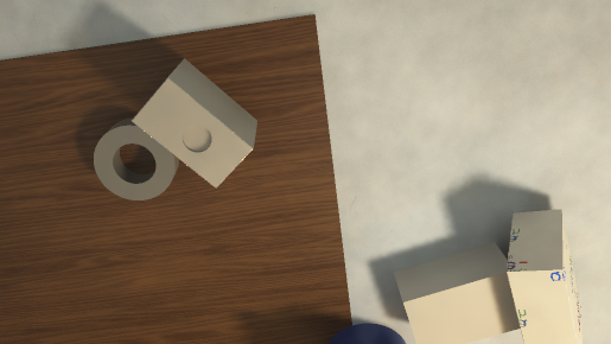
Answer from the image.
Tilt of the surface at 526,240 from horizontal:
90 deg
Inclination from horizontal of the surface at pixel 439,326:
0 deg
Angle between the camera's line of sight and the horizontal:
67 deg
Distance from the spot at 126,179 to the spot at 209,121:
4in
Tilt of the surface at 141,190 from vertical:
89 deg
